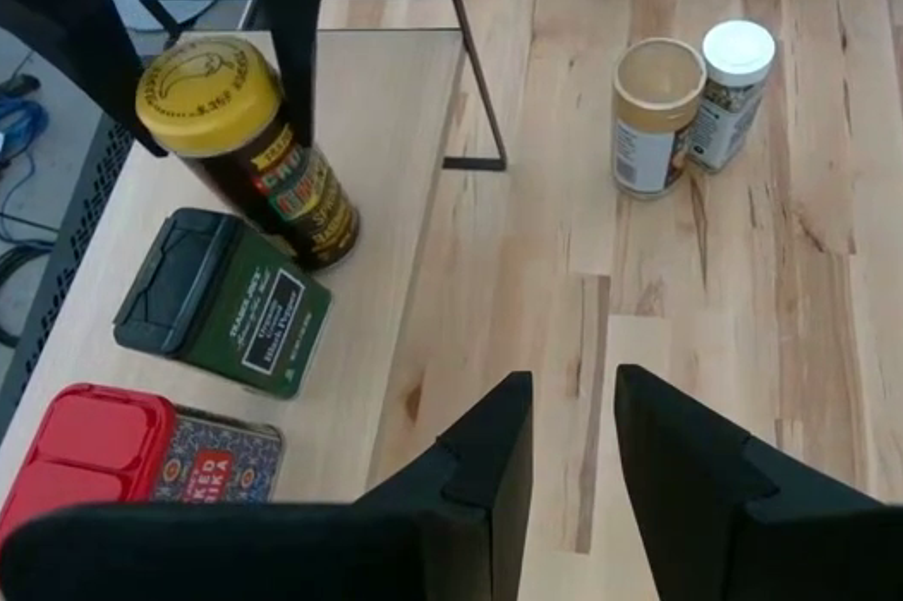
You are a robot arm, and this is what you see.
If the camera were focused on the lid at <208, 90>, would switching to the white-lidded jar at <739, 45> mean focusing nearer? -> no
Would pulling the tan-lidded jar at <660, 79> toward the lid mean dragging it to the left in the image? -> yes
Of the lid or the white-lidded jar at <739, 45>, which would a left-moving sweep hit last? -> the lid
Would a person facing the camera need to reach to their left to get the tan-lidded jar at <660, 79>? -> yes
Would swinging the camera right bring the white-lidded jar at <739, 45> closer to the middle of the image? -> yes
